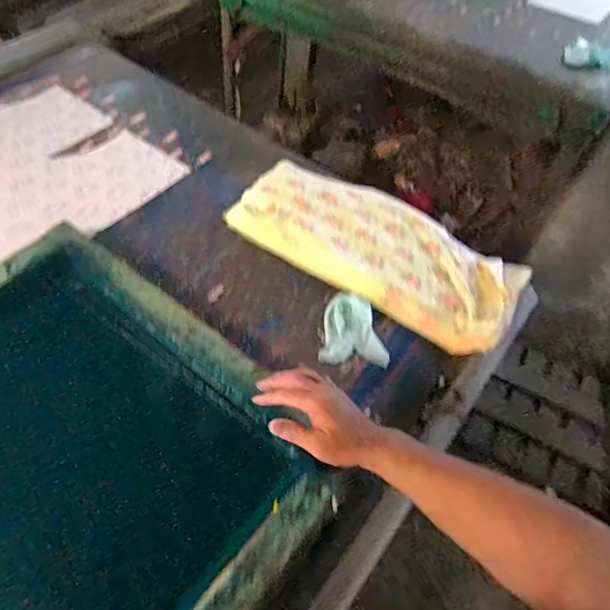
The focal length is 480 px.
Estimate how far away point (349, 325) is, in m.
0.792
